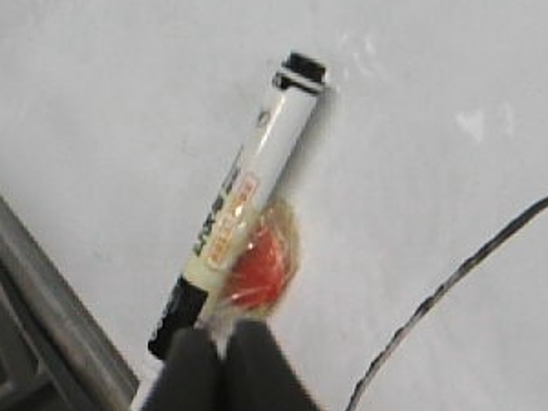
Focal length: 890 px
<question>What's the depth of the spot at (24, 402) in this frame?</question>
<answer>140.8 cm</answer>
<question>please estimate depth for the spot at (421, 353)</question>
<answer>26.4 cm</answer>
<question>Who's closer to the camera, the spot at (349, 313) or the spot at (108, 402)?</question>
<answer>The spot at (349, 313)</answer>
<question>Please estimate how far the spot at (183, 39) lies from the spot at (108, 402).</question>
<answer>14.4 cm</answer>
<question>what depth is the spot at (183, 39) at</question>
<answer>34.9 cm</answer>
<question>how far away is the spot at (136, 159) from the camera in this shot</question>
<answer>36.0 cm</answer>
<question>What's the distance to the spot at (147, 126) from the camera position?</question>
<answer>35.8 cm</answer>
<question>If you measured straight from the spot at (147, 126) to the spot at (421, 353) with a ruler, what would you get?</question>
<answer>15.2 cm</answer>
